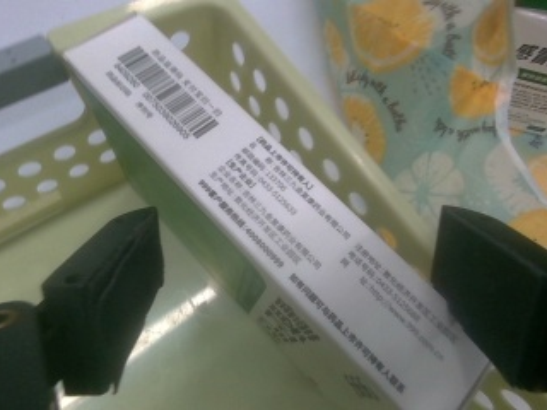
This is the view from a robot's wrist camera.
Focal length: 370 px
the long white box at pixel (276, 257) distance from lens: 9cm
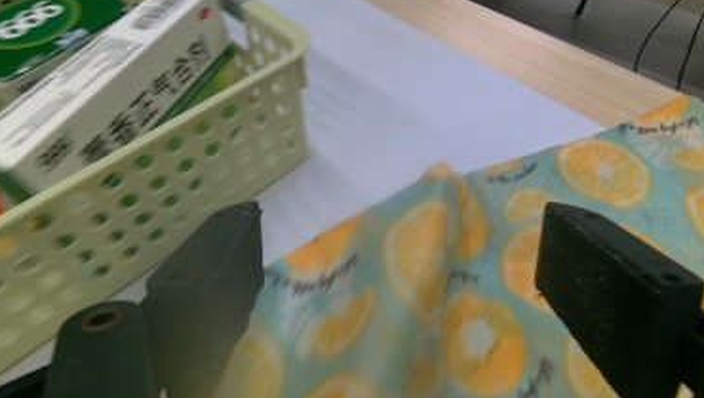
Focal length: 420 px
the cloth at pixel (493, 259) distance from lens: 21cm
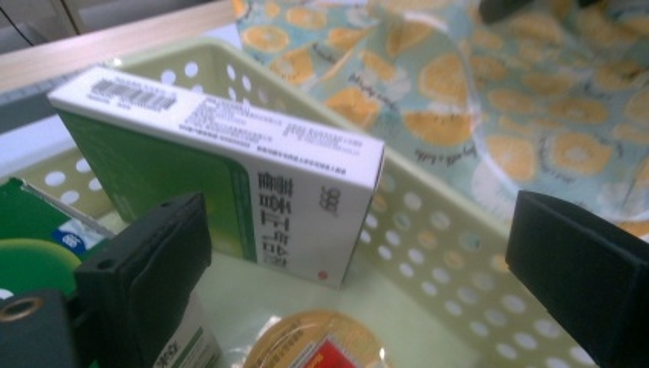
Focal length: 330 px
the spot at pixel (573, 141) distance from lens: 30cm
